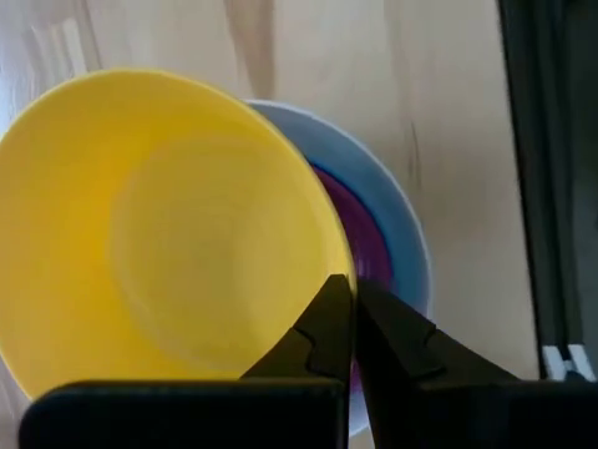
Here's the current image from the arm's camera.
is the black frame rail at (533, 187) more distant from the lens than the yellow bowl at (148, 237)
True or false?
True
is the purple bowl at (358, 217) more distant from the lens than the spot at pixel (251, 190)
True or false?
True
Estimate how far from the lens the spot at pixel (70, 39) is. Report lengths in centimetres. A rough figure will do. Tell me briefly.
The camera sees the spot at pixel (70, 39) at a depth of 25 centimetres.
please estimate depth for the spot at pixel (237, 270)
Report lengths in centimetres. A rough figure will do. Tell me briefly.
The spot at pixel (237, 270) is at a depth of 15 centimetres.
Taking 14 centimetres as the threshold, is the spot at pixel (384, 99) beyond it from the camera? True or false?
True
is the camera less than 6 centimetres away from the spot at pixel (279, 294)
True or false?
False
